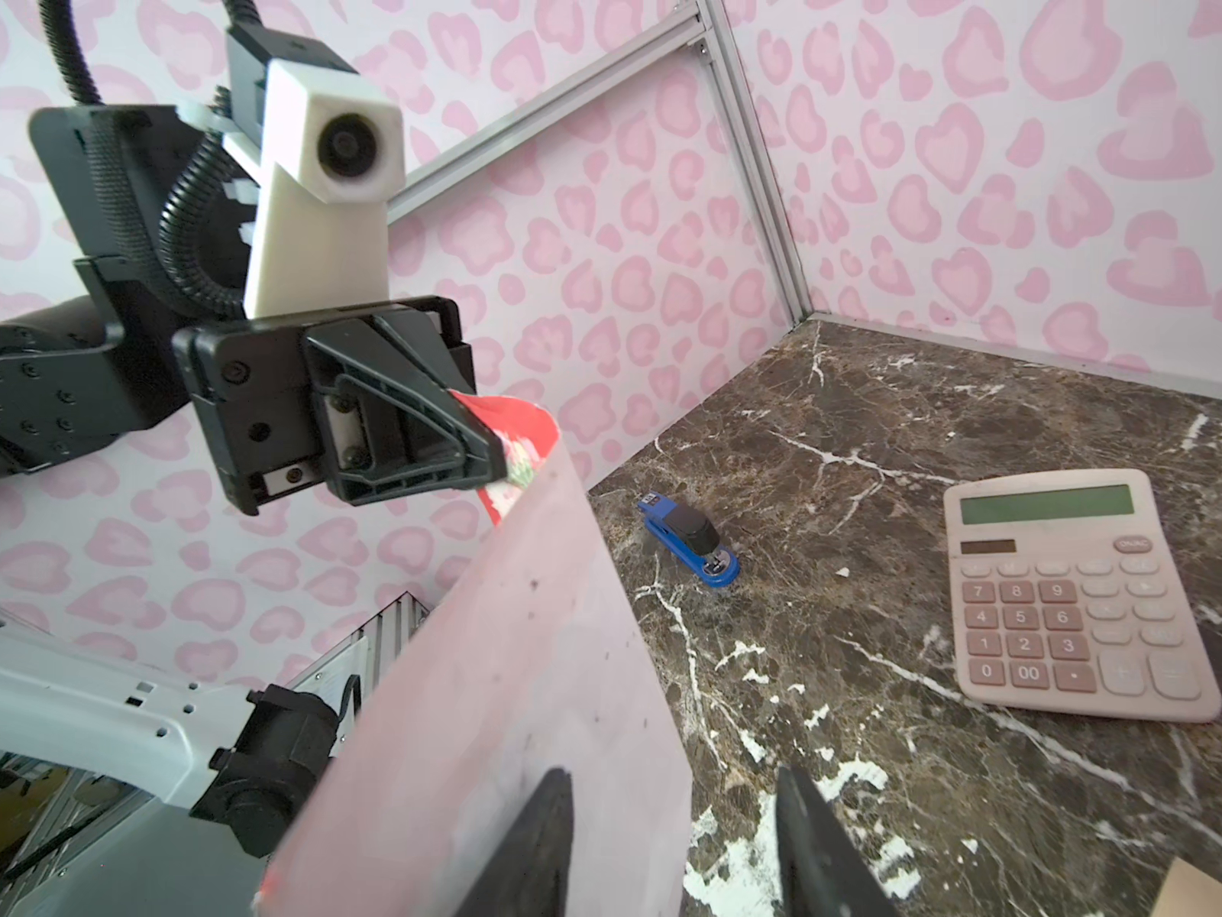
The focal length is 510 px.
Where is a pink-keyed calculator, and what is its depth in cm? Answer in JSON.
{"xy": [1074, 616], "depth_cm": 31.1}
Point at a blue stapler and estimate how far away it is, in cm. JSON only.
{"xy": [682, 526], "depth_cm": 47.7}
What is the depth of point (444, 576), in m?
0.75
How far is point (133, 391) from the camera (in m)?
0.22
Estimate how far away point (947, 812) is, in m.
0.29
